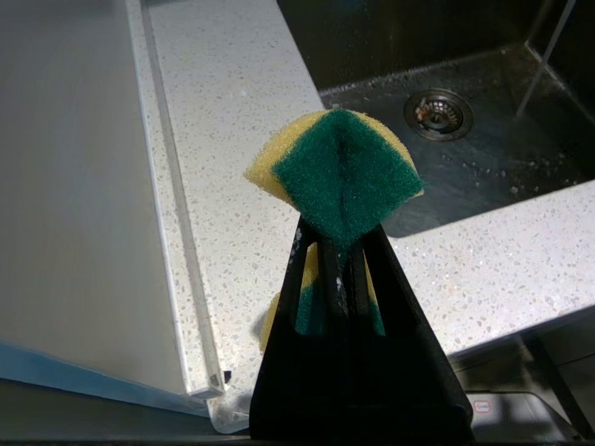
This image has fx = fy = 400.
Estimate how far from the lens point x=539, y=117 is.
Approximately 692 millimeters.
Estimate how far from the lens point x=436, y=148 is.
Approximately 667 millimeters.
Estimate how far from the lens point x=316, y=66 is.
Approximately 673 millimeters.
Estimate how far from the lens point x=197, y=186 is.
Approximately 374 millimeters.
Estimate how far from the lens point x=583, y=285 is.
Approximately 311 millimeters.
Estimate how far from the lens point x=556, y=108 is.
Approximately 700 millimeters.
